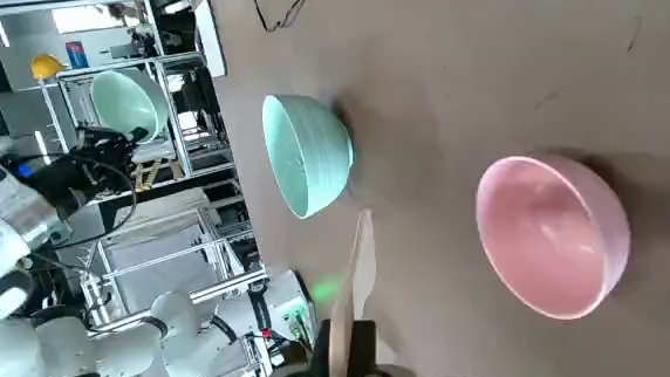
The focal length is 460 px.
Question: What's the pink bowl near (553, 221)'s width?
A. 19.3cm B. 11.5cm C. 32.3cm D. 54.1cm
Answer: B

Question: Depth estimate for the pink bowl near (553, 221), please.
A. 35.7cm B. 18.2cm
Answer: A

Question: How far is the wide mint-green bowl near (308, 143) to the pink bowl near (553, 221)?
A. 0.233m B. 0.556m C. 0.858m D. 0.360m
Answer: D

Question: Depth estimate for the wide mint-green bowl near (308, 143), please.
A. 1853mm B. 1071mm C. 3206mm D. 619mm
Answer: D

